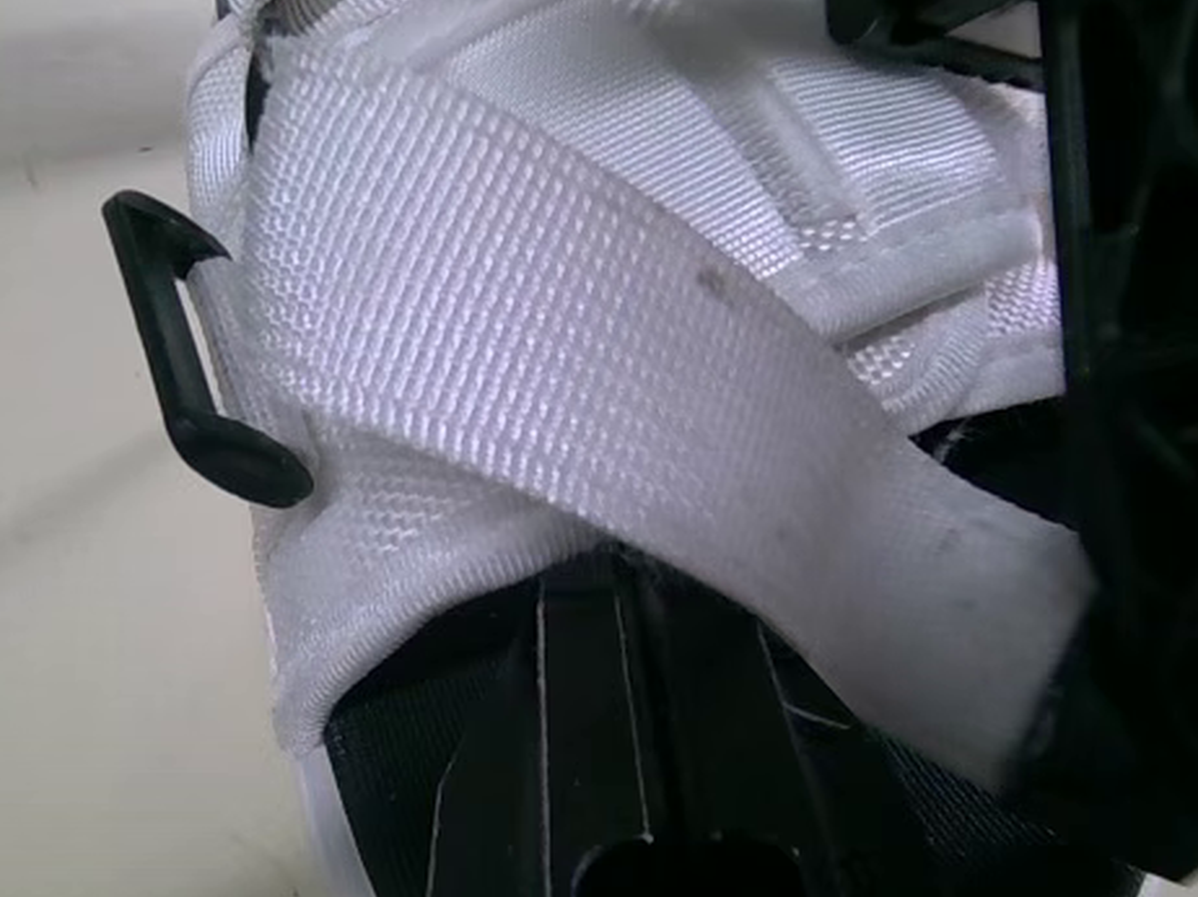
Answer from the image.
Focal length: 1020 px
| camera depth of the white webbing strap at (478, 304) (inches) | 2.8 |
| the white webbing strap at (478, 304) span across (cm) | 2.1 |
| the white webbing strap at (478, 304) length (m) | 0.068 |
